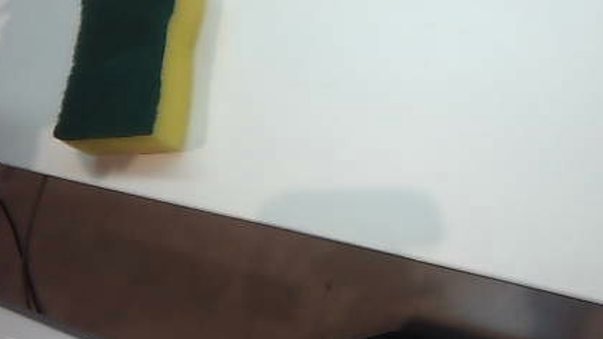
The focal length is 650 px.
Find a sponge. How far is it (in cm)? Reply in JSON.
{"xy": [126, 103], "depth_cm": 35.5}
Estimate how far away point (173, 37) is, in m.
0.363
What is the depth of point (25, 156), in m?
0.421
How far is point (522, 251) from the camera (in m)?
0.277
